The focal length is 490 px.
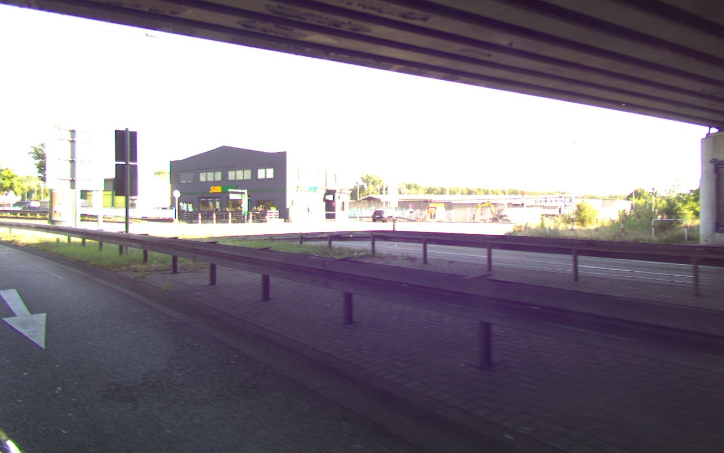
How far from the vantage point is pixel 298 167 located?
5350 cm

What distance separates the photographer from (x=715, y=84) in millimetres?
13447

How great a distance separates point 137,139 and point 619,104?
15448mm

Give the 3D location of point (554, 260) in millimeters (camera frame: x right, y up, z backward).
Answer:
(5905, -1019, -14701)

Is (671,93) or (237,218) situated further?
(237,218)

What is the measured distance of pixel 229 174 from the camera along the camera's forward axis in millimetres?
56389

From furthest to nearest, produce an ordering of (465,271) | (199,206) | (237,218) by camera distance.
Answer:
(199,206) → (237,218) → (465,271)

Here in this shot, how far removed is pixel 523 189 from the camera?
3037cm

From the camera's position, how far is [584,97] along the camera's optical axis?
50.0 feet

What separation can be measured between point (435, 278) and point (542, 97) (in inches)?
349

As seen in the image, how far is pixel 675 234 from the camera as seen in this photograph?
76.9 ft

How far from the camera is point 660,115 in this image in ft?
57.9

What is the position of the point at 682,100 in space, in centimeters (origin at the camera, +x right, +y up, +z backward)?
(1138, 434, -1652)

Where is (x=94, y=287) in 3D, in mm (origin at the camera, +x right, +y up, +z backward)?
(-5074, -1111, -9792)

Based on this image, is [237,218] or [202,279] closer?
[202,279]

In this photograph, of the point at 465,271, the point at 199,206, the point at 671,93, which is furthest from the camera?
the point at 199,206

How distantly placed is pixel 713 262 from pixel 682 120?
45.5 feet

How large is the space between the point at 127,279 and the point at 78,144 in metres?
20.1

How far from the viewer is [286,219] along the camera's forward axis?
52332mm

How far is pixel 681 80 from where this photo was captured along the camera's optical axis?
1310 centimetres

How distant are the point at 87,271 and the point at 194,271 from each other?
2907 millimetres

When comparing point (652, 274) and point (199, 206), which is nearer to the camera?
point (652, 274)

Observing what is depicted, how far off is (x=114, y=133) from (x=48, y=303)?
732 cm
